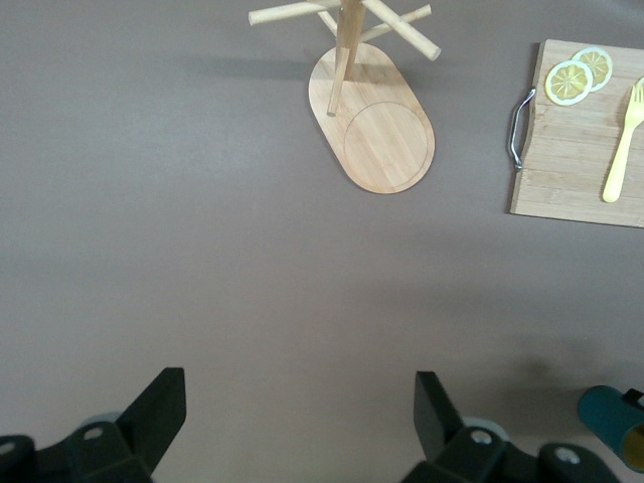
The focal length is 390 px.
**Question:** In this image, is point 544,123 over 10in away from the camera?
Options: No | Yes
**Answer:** Yes

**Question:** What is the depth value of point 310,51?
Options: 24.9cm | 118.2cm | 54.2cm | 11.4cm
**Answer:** 54.2cm

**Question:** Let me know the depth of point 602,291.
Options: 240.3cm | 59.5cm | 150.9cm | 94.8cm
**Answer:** 59.5cm

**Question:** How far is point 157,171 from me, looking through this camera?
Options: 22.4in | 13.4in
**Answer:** 22.4in

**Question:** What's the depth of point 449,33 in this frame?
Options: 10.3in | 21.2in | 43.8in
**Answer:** 21.2in

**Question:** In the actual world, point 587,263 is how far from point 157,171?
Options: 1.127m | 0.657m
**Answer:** 0.657m

